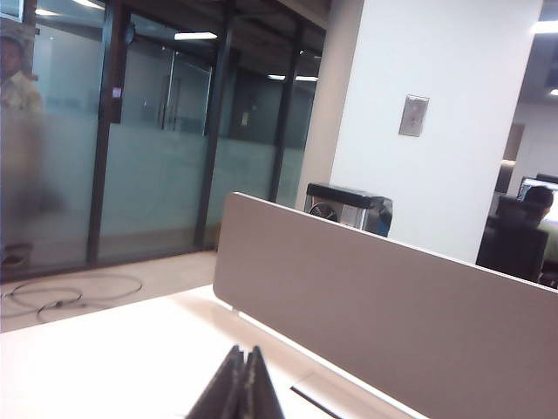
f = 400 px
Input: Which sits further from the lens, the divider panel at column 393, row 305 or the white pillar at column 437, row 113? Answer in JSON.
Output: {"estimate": "white pillar"}
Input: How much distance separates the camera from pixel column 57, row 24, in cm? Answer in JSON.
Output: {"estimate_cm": 277.6}
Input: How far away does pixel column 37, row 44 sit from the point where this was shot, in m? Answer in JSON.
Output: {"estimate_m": 2.692}
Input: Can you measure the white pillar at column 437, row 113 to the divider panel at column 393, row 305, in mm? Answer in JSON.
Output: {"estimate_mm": 1607}
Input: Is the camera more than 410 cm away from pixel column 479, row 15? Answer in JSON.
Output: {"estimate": false}
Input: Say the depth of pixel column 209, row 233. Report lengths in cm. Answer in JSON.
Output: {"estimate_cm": 409.5}
